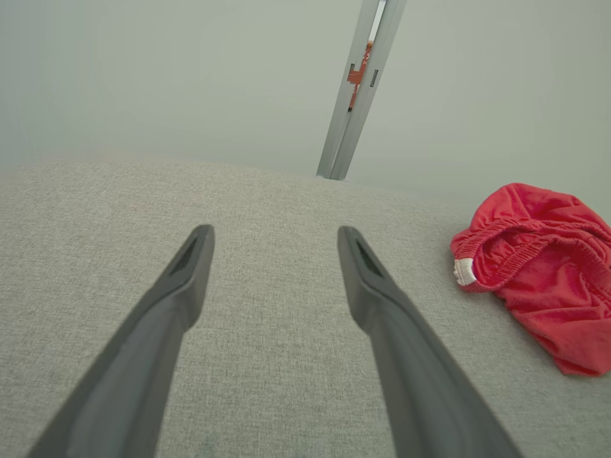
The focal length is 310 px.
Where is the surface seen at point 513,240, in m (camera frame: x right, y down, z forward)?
(0.190, 0.010, 0.306)

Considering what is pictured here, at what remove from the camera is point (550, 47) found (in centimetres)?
67.9

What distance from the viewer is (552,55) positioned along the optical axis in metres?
0.688

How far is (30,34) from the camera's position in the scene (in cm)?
53.3

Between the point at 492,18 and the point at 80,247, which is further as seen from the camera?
the point at 492,18

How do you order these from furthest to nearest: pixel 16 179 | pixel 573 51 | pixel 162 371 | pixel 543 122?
1. pixel 543 122
2. pixel 573 51
3. pixel 16 179
4. pixel 162 371

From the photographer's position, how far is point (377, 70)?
0.665m

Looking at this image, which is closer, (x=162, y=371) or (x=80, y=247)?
(x=162, y=371)

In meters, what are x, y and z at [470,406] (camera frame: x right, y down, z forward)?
(0.029, 0.031, 0.058)

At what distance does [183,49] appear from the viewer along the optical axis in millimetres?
593

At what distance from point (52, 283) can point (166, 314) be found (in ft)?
0.662

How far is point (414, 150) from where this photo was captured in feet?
2.557

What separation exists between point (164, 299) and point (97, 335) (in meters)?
0.156

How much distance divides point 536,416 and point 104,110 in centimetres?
83.5

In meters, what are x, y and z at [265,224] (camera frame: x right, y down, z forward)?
(-0.041, -0.005, 0.315)

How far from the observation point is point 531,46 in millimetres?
673

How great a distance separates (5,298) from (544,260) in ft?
1.387

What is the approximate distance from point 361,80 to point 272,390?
658 mm

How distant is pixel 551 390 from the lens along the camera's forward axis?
0.239m

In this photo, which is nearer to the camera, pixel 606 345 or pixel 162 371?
pixel 162 371

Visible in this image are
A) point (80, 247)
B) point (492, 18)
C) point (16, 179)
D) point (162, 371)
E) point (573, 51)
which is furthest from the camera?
point (573, 51)

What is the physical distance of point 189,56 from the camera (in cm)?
60.1

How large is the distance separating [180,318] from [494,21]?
0.825 meters
